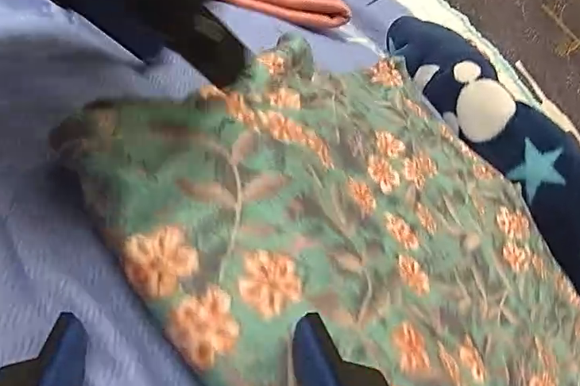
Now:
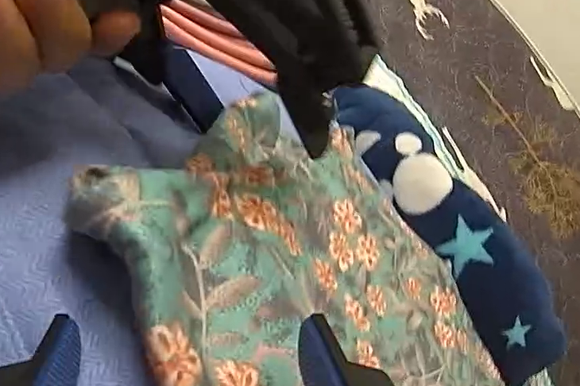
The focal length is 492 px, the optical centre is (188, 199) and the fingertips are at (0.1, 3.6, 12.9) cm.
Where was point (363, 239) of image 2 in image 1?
[409, 162]
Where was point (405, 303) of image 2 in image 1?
[455, 227]
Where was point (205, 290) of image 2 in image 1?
[241, 181]
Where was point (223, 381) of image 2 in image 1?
[252, 270]
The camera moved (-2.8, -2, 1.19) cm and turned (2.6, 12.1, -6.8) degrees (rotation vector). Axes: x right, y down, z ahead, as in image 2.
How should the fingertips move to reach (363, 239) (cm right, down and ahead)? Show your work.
Match in image 1: (409, 162)
Lens distortion: too large to triangulate
Depth ≈ 26.7 cm
Right of the camera ≈ 10.0 cm
Down from the camera ≈ 2.3 cm
Offset = (right, down, depth) − fingertips = (10.0, 2.3, 26.7) − (0.1, 3.6, 12.9) = (9.9, -1.3, 13.8) cm
Would closing now pinch that exact spot? no
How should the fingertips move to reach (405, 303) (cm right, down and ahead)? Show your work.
Match in image 1: (455, 227)
Lens distortion: too large to triangulate
Depth ≈ 26.8 cm
Right of the camera ≈ 13.0 cm
Down from the camera ≈ 6.2 cm
Offset = (right, down, depth) − fingertips = (13.0, 6.2, 26.8) − (0.1, 3.6, 12.9) = (12.9, 2.6, 13.9) cm
Would closing now pinch that exact spot? no
